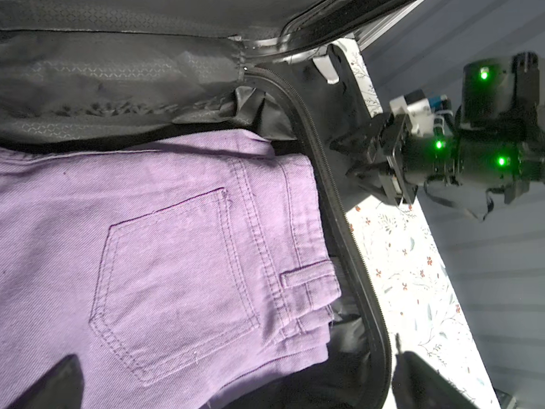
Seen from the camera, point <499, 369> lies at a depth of 667 millimeters.
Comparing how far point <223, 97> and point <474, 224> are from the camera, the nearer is point <223, 97>.
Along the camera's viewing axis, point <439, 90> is 633 millimeters out.
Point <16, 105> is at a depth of 207 millimeters.
